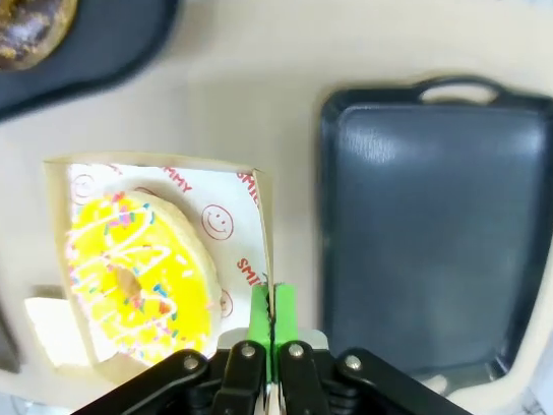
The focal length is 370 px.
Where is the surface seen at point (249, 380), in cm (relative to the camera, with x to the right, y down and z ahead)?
(-0.7, 4.7, 9.2)

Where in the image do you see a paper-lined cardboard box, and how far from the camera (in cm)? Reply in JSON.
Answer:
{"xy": [245, 184], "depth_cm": 15.1}

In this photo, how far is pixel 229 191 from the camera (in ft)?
0.502

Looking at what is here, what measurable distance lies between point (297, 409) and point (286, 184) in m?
0.301

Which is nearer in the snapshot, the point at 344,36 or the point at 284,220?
the point at 344,36

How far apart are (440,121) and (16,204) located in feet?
1.673

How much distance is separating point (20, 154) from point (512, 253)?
613 millimetres

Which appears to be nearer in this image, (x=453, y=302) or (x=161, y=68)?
(x=161, y=68)

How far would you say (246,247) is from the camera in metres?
0.159

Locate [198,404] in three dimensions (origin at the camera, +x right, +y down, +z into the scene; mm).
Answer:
(-23, 59, 98)

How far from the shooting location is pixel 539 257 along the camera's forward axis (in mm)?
371

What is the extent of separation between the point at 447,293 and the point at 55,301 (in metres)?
0.510

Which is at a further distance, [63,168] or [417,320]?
[417,320]

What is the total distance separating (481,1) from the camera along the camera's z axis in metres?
0.300

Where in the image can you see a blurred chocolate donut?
(21,6)

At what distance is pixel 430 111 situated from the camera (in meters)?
0.339

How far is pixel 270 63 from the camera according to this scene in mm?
335

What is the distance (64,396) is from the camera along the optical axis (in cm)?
50.8

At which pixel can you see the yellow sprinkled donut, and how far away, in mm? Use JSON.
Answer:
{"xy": [139, 271], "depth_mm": 162}

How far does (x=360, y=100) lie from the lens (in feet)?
1.092
